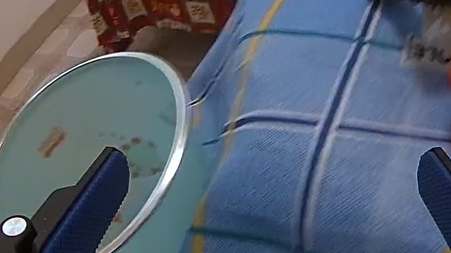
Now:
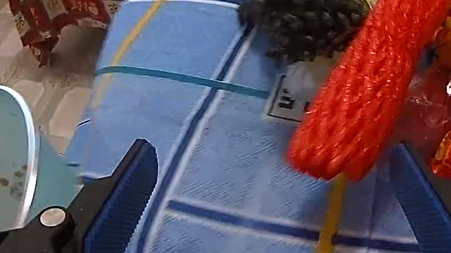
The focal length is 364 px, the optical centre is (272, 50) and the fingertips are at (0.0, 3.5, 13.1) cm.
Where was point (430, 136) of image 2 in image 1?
out of view
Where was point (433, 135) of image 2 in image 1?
out of view
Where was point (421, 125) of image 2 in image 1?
out of view
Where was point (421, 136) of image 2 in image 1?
out of view
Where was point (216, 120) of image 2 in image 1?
[366, 65]
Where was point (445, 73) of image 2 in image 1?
out of view
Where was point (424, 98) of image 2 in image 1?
out of view
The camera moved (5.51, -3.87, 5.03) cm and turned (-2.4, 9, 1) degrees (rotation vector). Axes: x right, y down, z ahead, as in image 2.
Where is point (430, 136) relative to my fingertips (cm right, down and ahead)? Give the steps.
In image 1: out of view, so can't triangulate
Depth ≈ 13.8 cm
Right of the camera ≈ 6.5 cm
Down from the camera ≈ 3.6 cm
From the fingertips = (right, down, depth) - fingertips = (6.5, 3.6, 13.8) - (0.0, 3.5, 13.1) = (6.5, 0.1, 0.7) cm
Is that point where the fingertips would close? no
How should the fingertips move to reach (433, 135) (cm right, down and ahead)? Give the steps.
In image 1: out of view, so can't triangulate
Depth ≈ 13.8 cm
Right of the camera ≈ 6.7 cm
Down from the camera ≈ 3.6 cm
From the fingertips = (right, down, depth) - fingertips = (6.7, 3.6, 13.8) - (0.0, 3.5, 13.1) = (6.7, 0.1, 0.7) cm
Is that point where the fingertips would close? no
